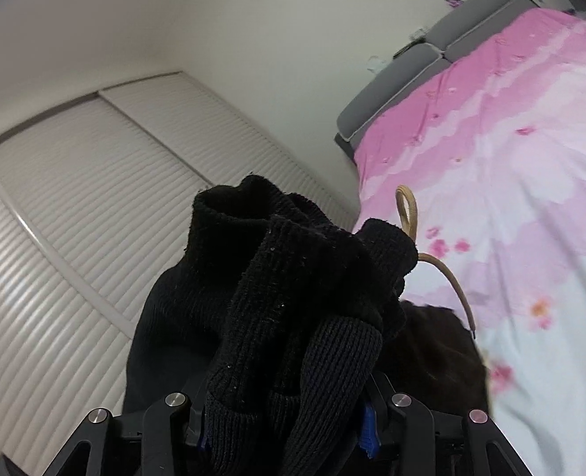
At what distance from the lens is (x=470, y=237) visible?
0.425m

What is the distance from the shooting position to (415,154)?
3.022ft

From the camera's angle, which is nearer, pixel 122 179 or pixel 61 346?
pixel 61 346

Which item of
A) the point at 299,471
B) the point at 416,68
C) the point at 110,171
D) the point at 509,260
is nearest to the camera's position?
the point at 299,471

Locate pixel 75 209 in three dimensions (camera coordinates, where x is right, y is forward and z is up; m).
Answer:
(-0.919, 0.891, 0.159)

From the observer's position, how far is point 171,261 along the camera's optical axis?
1.080 meters

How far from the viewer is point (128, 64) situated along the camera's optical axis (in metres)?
1.597

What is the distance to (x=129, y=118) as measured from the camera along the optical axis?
1.356m

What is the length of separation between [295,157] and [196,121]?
87.1 centimetres

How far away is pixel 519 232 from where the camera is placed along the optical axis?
32.4cm

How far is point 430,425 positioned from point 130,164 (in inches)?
59.30

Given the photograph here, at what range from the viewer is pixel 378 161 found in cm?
118.4

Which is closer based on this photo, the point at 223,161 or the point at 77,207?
the point at 77,207

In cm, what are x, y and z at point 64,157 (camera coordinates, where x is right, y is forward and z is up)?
(-110.8, 95.6, 45.1)

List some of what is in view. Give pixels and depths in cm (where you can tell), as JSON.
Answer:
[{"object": "beige drawstring", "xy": [409, 217]}, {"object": "pants", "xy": [283, 306], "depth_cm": 7.4}, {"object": "pink floral cover", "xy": [505, 191], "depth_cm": 38.8}]

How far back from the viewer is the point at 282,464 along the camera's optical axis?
0.066m

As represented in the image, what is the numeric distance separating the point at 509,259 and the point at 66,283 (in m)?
1.192

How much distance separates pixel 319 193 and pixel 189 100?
128.6 centimetres
